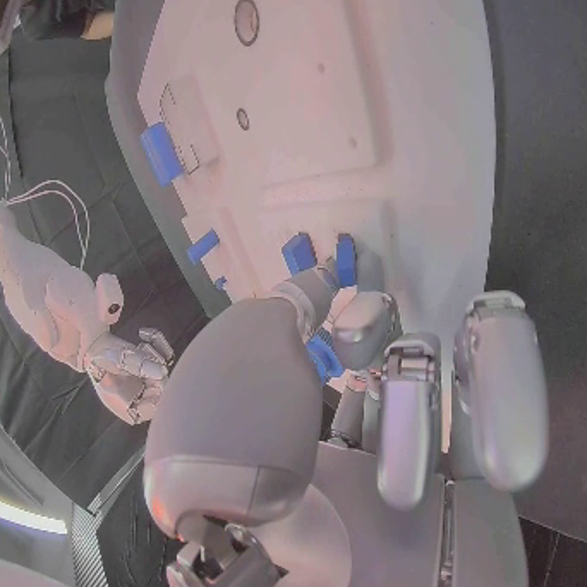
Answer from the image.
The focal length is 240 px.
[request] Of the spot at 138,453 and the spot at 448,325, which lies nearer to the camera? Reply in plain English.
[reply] Should be the spot at 448,325.
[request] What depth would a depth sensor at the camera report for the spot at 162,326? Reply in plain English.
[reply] Estimated at 115.3 centimetres.
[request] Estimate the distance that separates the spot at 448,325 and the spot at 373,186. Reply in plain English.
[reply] The distance is about 7.6 centimetres.
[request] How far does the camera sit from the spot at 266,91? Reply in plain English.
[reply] Looks like 11.4 centimetres.
